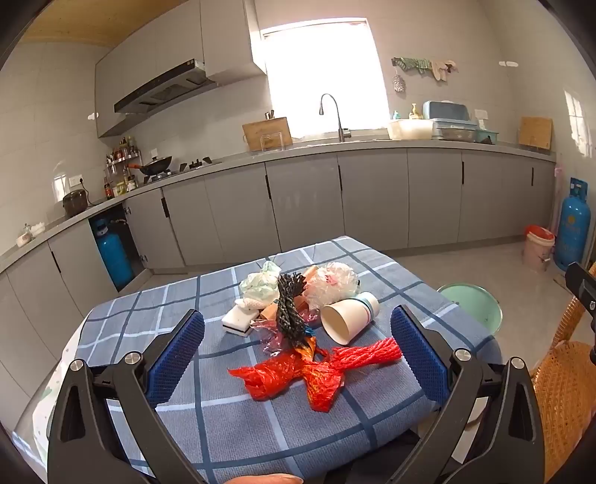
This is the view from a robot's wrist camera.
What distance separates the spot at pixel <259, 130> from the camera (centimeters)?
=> About 161.1 cm
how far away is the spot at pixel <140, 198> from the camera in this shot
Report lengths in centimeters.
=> About 148.9 cm
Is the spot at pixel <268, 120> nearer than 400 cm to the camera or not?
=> Yes
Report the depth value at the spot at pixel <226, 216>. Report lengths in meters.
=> About 1.480 m
